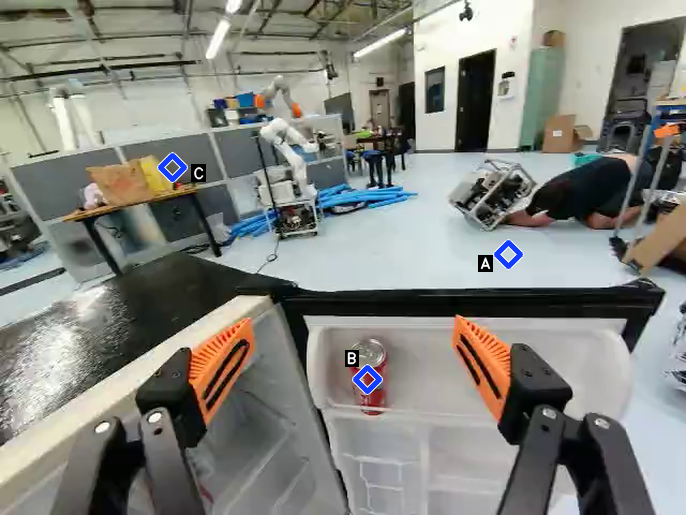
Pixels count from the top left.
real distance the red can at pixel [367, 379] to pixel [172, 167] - 10.2 ft
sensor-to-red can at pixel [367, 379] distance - 1.1 ft
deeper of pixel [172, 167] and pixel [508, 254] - pixel [172, 167]
